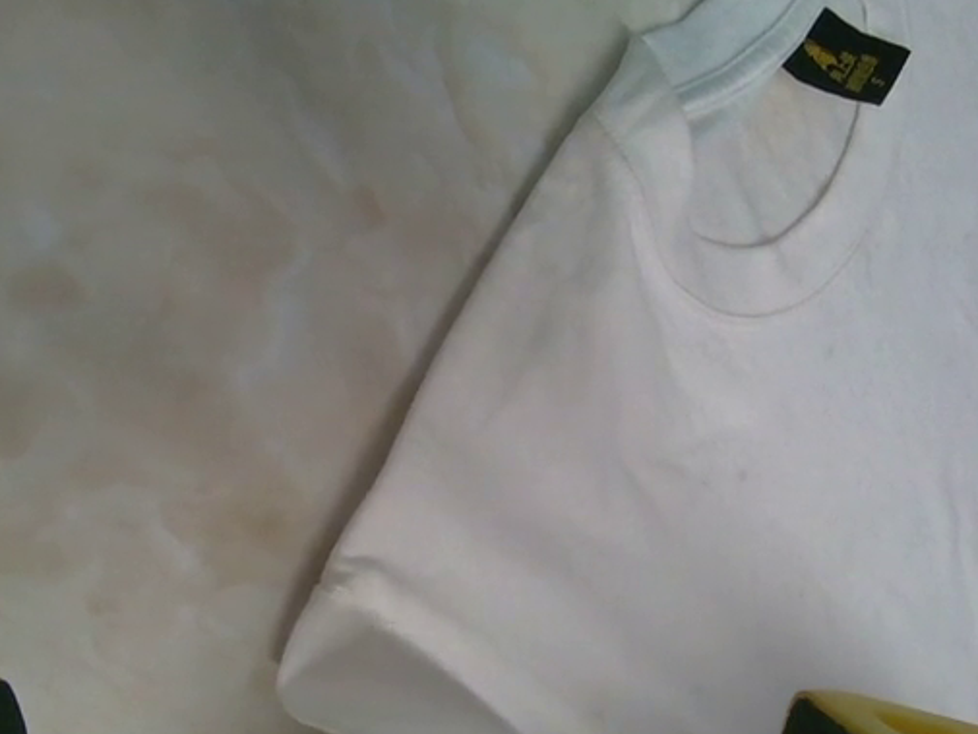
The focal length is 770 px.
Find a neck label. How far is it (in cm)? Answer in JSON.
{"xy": [845, 59], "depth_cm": 27.1}
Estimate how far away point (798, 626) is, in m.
0.286
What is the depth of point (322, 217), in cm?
18.6
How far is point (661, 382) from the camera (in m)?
0.245
